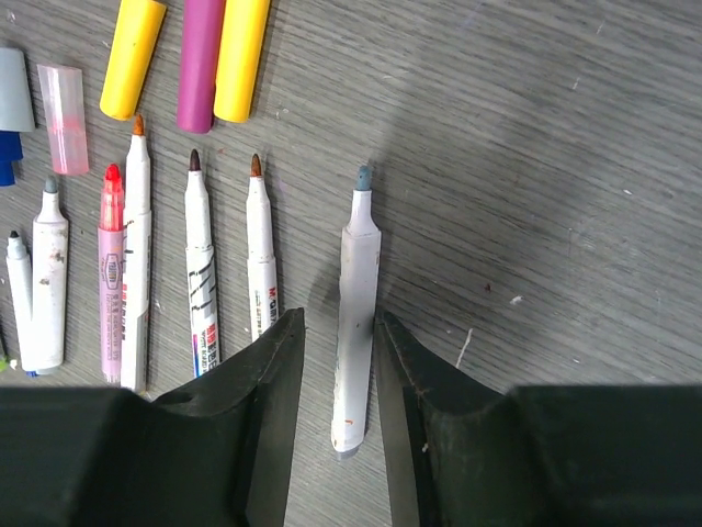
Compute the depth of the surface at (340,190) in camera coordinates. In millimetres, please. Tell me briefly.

About 140 mm from the camera.

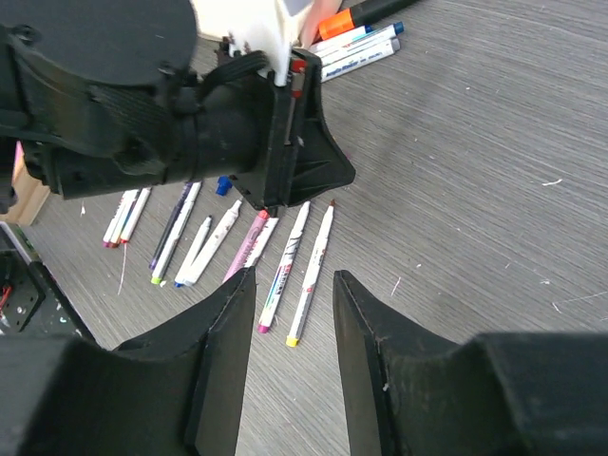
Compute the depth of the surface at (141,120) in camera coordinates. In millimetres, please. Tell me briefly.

About 137 mm from the camera.

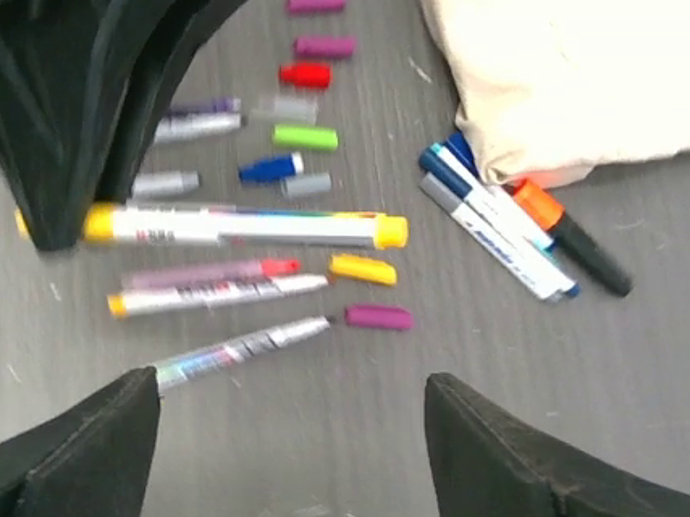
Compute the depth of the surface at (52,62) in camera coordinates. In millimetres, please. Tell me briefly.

About 197 mm from the camera.

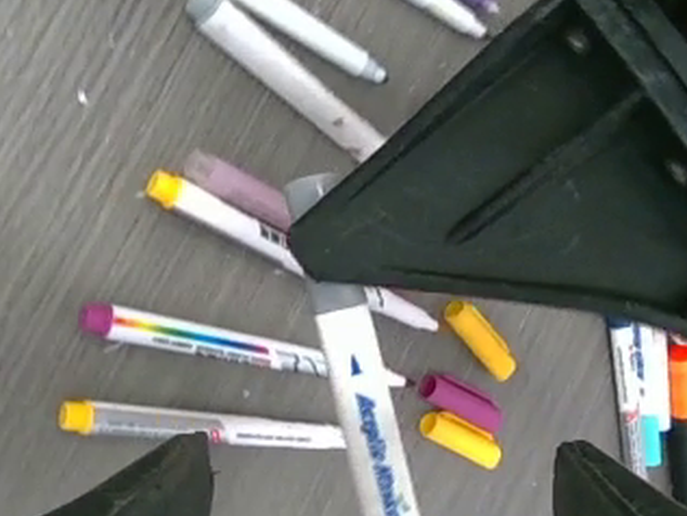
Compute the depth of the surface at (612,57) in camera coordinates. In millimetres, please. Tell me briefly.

About 153 mm from the camera.

